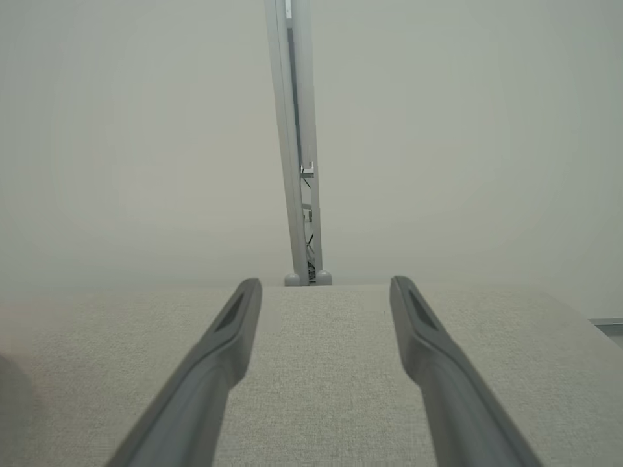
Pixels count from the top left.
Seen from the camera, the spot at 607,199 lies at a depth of 0.67 m.
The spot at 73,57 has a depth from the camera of 0.62 m.
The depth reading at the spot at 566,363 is 0.30 m.
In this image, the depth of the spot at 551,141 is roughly 0.64 m.
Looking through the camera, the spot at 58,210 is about 0.73 m away.
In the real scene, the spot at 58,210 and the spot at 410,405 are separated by 0.83 m, point to point.
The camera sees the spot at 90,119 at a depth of 0.66 m.
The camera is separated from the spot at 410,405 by 0.26 m.
